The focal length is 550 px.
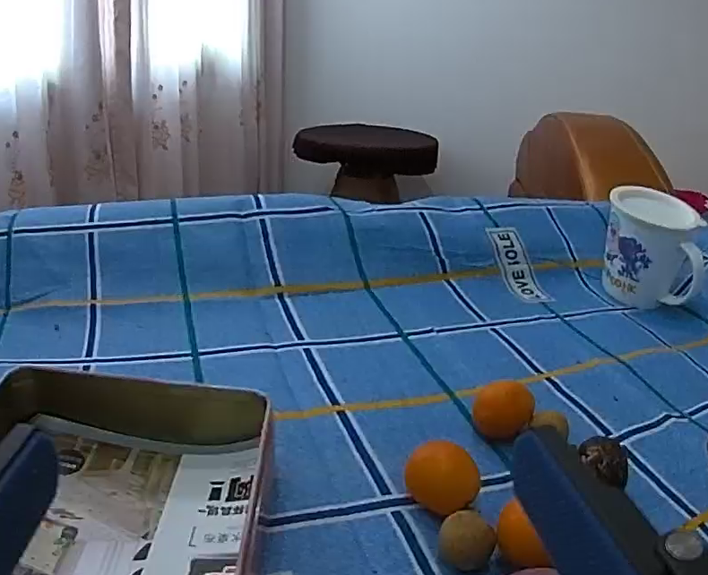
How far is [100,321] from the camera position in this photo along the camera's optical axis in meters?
0.393

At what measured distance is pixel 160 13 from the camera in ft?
5.075

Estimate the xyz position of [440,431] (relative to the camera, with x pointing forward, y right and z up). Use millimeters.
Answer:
(316, 53, -85)

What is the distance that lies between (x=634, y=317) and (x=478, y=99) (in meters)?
2.172

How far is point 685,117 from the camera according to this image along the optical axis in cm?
220.1

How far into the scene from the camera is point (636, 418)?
323 millimetres

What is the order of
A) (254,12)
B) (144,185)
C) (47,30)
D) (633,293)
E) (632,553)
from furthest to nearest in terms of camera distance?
1. (254,12)
2. (144,185)
3. (47,30)
4. (633,293)
5. (632,553)

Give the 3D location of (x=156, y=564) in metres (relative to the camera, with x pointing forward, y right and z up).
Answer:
(0.209, -0.084, -0.124)

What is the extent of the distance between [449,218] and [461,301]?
3.66 inches

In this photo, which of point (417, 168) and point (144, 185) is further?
point (417, 168)

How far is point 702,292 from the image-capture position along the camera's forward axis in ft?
1.595

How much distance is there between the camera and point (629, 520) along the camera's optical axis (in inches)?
2.99

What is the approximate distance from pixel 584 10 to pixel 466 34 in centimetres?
59.1

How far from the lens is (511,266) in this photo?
0.519 meters

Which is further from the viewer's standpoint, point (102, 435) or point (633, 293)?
point (633, 293)

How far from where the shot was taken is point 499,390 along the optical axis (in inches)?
12.26

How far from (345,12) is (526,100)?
0.952m

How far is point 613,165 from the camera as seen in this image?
134.2cm

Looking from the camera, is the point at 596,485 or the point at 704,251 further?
the point at 704,251

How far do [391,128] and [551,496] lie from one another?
2478mm

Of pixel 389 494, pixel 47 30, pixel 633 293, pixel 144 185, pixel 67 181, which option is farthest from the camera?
pixel 144 185

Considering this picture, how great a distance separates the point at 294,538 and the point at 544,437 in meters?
0.172

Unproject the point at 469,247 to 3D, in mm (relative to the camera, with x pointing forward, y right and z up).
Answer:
(514, 110, 37)
